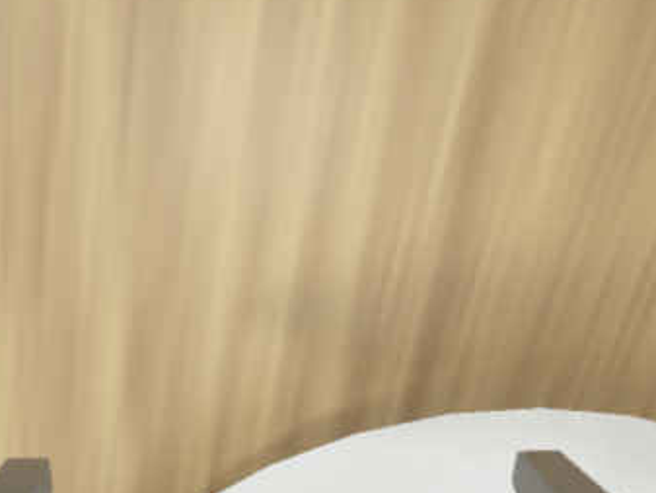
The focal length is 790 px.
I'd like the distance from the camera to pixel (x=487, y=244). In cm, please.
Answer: 18.0 cm
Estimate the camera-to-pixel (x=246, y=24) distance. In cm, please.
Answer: 15.5 cm
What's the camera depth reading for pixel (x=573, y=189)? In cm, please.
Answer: 17.8 cm
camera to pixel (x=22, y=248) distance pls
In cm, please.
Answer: 16.5 cm
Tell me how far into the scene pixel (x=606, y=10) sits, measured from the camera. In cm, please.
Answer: 16.5 cm
